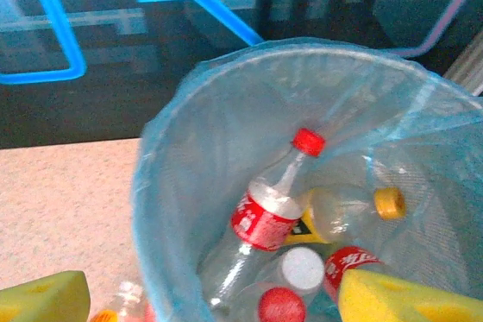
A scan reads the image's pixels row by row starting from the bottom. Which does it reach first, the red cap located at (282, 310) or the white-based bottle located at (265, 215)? the red cap
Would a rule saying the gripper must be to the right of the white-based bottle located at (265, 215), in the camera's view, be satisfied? no
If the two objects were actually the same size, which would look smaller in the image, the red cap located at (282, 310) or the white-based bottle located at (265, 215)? the white-based bottle
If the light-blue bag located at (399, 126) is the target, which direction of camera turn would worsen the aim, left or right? left
